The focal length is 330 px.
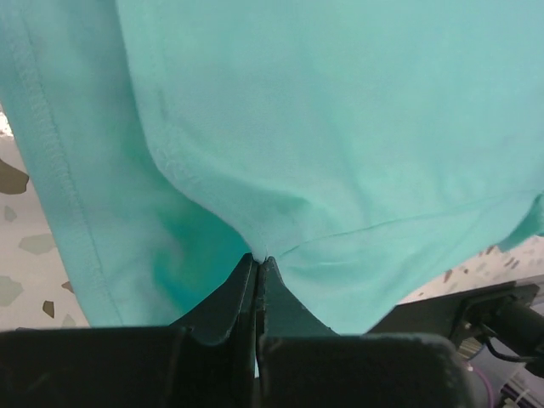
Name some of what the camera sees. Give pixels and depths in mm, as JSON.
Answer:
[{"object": "turquoise t-shirt", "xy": [340, 128], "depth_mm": 207}]

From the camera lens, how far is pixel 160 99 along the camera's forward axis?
158 millimetres

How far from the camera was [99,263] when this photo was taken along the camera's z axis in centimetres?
17.9

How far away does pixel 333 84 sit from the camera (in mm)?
193

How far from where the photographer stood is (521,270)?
0.482 m

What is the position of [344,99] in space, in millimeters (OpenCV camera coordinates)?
(41, -65, 201)

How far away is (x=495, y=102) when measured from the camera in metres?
0.266

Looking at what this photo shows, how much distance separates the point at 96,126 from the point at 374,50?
0.159 meters

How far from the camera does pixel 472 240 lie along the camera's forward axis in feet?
1.065

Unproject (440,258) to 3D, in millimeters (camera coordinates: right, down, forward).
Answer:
(154, 49, 311)

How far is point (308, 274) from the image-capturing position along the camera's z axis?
0.770 ft

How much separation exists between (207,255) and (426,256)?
0.664 ft

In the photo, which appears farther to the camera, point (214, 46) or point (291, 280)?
point (291, 280)

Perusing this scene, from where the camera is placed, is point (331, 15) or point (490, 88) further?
point (490, 88)

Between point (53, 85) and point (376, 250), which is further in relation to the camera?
point (376, 250)

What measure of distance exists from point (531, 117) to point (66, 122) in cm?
35.8

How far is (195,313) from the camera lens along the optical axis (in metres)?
0.083

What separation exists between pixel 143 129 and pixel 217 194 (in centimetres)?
5.1
